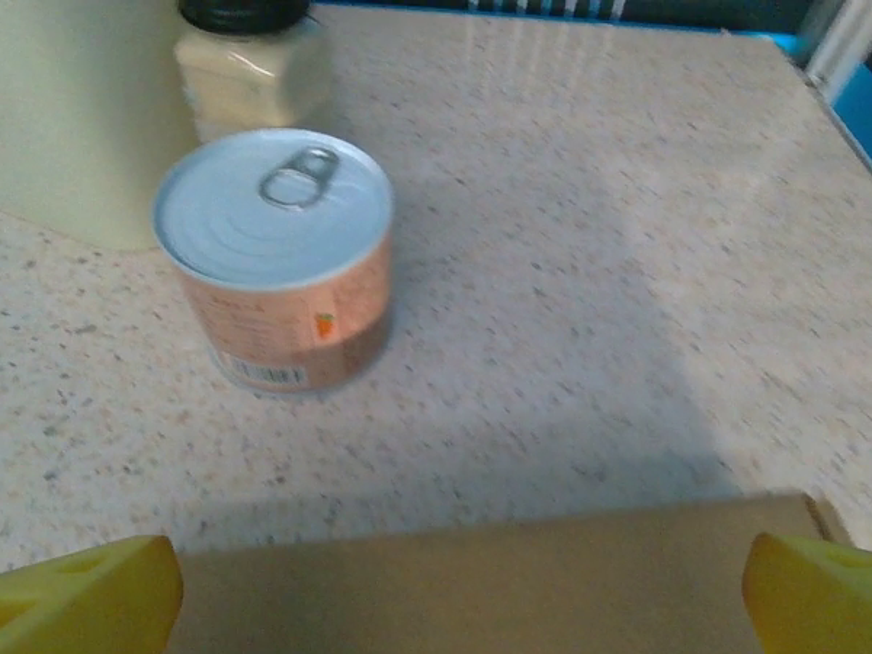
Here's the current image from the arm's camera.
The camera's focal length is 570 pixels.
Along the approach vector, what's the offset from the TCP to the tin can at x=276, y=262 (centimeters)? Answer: 9.3cm.
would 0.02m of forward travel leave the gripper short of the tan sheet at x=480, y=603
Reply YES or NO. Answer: YES.
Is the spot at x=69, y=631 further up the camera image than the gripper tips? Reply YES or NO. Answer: NO.
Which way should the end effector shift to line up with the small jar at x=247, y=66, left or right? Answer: Left.
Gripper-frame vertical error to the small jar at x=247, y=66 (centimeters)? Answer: Up 7.5cm.
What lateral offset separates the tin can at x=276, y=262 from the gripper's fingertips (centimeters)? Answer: Left 5.3cm.
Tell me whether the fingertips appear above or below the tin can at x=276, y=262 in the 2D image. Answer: Below.
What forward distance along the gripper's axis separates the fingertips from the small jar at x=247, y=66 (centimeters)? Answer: 14.0cm.
